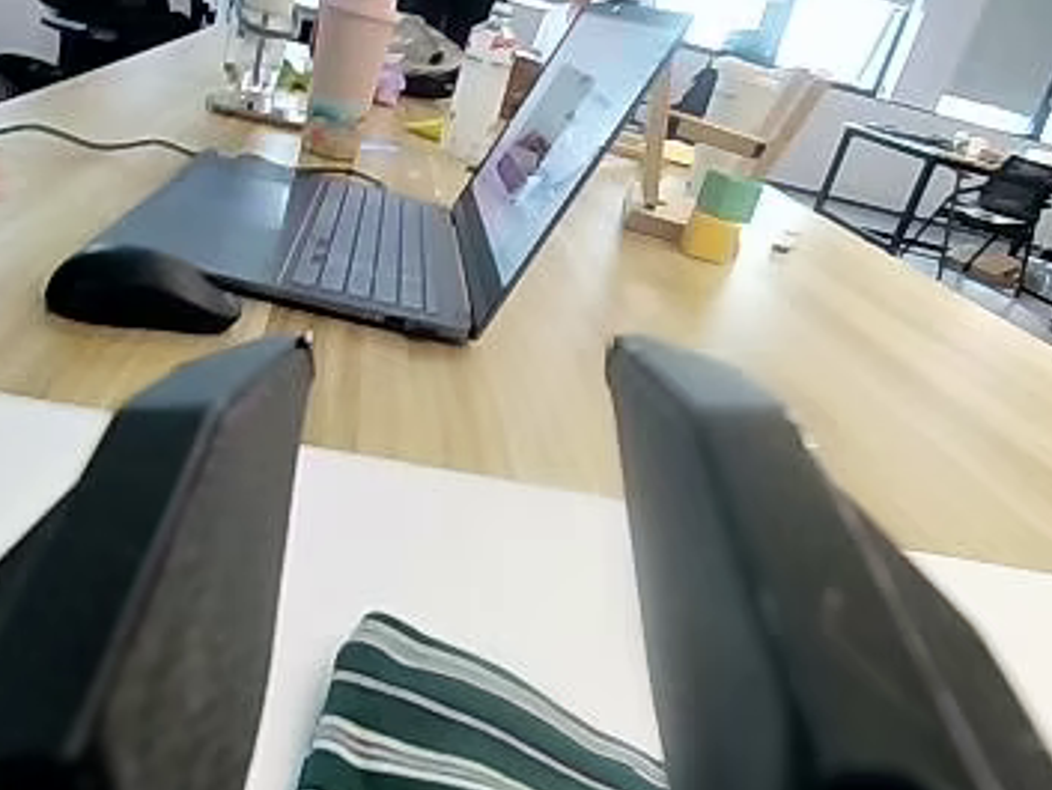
If the mouse were pushed directly toward the centre of the photo, which way would it move in the image, left or right?
right

Hit the mouse sideways toward the nearest side edge of the frame. Which way is that, right or left?
left

Would the laptop need a longer hook than the mouse to pull it in to the camera?
yes

For a time-of-flight sensor at the lens, would the mouse or the laptop return its echo later? Answer the laptop or the mouse.
the laptop

